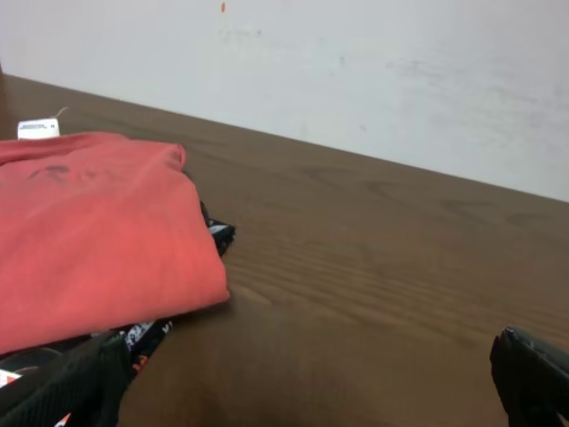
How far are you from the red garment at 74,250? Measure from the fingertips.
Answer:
The red garment at 74,250 is 0.197 metres away.
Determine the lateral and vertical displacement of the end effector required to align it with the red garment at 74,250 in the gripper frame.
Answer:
Go 0.143 metres to the left and 0.049 metres down.
